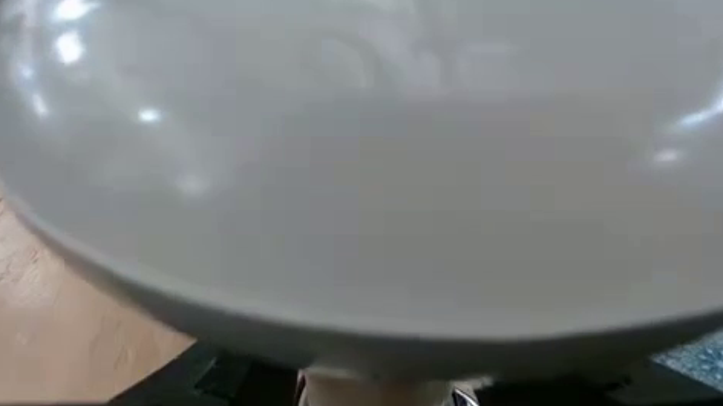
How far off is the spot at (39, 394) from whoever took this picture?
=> 20.7cm
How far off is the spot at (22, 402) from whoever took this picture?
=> 20.5cm
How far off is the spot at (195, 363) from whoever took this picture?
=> 6.5cm
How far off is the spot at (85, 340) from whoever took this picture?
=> 22.8cm
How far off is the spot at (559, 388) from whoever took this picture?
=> 6.7cm
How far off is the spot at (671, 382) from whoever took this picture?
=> 6.2cm
